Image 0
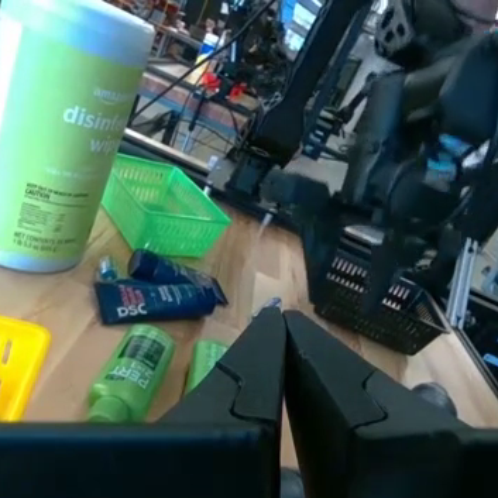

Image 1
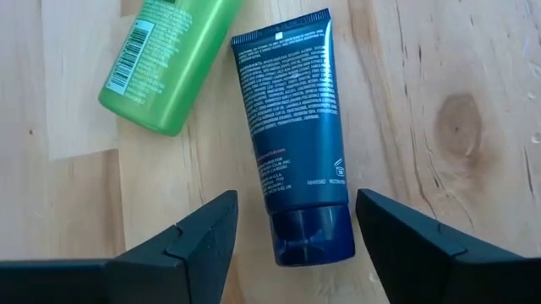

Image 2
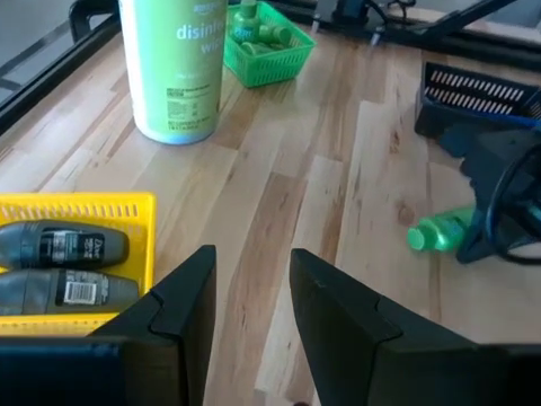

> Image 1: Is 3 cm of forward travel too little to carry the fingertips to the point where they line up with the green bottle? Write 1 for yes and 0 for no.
0
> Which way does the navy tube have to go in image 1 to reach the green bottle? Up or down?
up
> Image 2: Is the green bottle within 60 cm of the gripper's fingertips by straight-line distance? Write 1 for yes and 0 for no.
1
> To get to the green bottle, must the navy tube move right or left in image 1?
left
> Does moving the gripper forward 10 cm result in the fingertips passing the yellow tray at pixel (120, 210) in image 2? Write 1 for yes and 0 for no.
0
